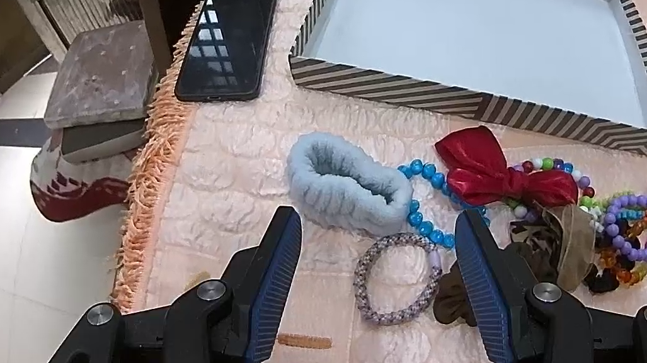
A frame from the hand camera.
Query: How long is the fluffy blue scrunchie at [337, 185] in actual size? [cm]
Result: 7.3 centimeters
Query: In the real world, how wide is the fluffy blue scrunchie at [337, 185]? [cm]
Result: 5.1 centimeters
Query: how far away is the black phone at [225, 60] from the red bow at [480, 176]
[cm]
Result: 22.8 centimeters
Query: Depth to the striped tray at [438, 20], please. [cm]
Result: 35.6 centimeters
Query: Is the fluffy blue scrunchie at [337, 185] or the black phone at [225, 60] the nearer one?
Result: the fluffy blue scrunchie
Query: What's the as-the-crow-flies distance from the striped tray at [438, 20] to the fluffy blue scrunchie at [337, 185]? [cm]
Result: 20.7 centimeters
